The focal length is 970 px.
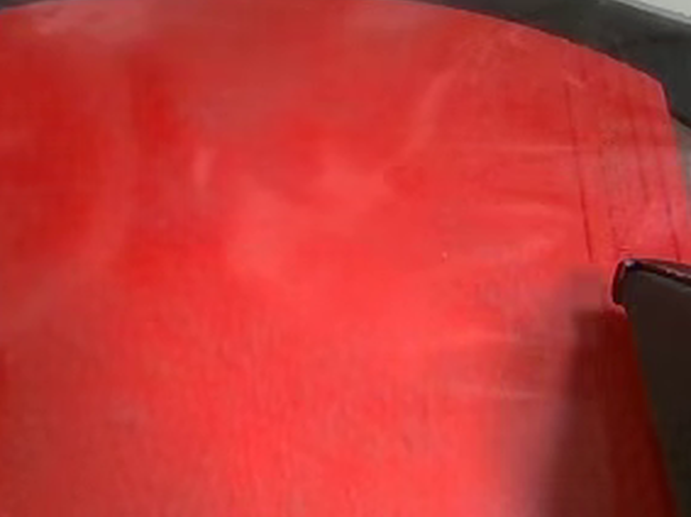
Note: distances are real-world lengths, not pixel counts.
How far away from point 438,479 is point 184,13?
2.83 inches

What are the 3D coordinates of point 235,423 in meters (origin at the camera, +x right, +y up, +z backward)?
(-0.012, -0.017, -0.102)

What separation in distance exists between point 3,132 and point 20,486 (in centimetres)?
4.7

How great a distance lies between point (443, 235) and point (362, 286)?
1.2cm

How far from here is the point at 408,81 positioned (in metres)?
0.127

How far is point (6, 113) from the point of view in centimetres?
12.2

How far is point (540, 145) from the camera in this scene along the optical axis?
4.77 inches

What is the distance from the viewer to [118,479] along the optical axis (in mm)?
98

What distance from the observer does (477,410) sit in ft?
0.341

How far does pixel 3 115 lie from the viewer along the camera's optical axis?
0.398 feet

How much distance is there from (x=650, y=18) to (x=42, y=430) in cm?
9.4

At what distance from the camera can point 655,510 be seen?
9.9cm

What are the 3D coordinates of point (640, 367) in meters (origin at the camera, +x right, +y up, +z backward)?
(0.030, -0.011, -0.103)

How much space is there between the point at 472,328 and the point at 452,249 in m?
0.010

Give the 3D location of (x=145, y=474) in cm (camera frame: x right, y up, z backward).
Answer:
(-2.1, -2.2, -9.9)

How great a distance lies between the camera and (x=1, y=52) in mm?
126

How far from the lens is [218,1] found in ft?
0.435
